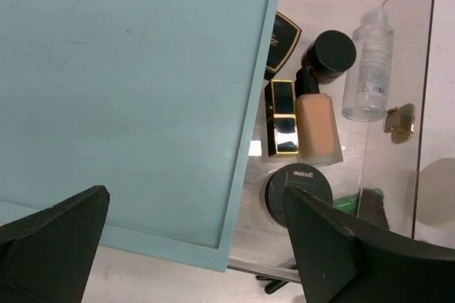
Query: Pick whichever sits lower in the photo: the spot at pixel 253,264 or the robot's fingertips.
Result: the spot at pixel 253,264
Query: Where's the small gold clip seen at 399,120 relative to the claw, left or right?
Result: right
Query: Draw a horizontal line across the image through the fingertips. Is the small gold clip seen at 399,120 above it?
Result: yes
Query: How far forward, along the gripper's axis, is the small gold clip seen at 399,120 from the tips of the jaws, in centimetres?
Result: about 12.0 centimetres
